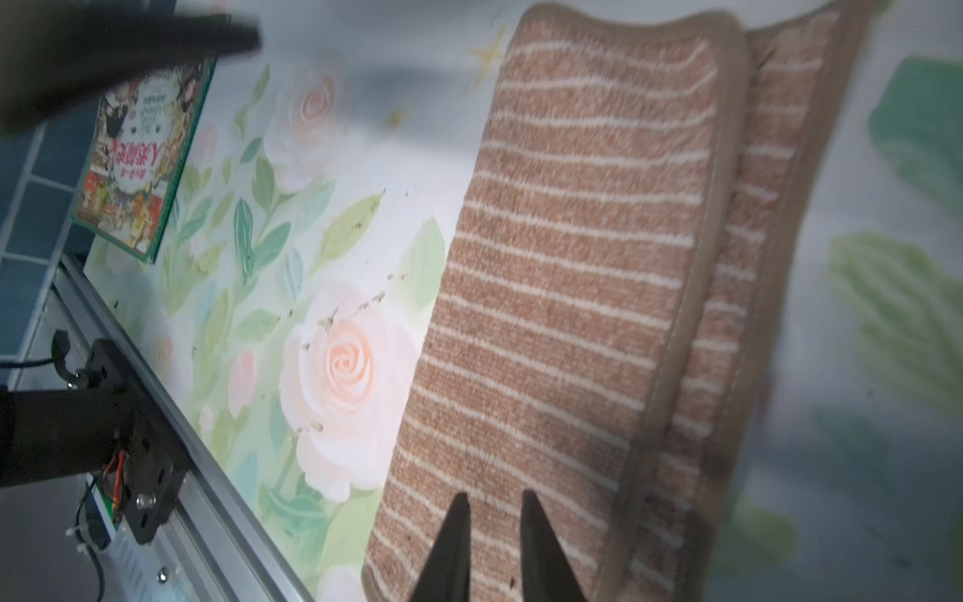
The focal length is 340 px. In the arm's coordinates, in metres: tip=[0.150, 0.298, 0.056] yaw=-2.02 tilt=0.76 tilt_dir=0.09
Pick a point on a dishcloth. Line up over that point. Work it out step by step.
Dishcloth: pixel (563, 270)
Going straight down, the gripper lands at: (540, 461)
Gap right in the picture ~ 0.012 m
Gap up in the picture ~ 0.075 m
Picture right, in the arm's axes = (cos(yaw), sin(yaw)) = (cos(-2.02), sin(-2.02)) = (-0.434, -0.901)
Picture up, in the arm's axes = (-sin(yaw), cos(yaw)) = (0.901, -0.434)
Move = gap right * picture right + gap up * picture up = 0.012 * (-0.434, -0.901) + 0.075 * (0.901, -0.434) = (0.062, -0.043) m
New position = tip + move = (0.150, 0.298) + (0.062, -0.043) = (0.212, 0.255) m
Length of the move = sqrt(0.062**2 + (-0.043)**2) = 0.075 m
Already lined up (within 0.02 m)? 0.075 >= 0.02, so no
